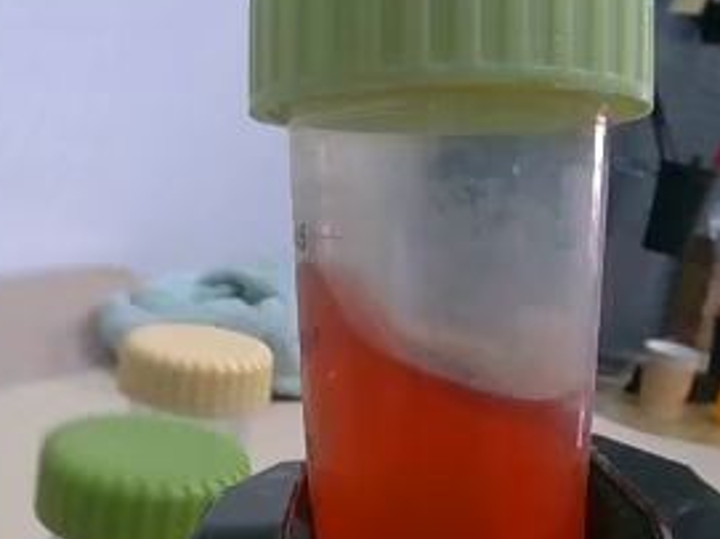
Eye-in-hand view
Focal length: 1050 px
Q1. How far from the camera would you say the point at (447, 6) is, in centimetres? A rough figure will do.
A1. 8 centimetres

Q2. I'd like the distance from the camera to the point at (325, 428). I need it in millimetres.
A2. 89 millimetres

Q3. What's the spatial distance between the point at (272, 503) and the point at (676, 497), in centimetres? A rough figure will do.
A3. 3 centimetres

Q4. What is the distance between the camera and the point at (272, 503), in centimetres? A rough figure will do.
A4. 9 centimetres

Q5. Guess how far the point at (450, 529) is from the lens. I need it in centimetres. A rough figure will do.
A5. 8 centimetres

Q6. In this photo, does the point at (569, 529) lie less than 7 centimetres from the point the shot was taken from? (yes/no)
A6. No

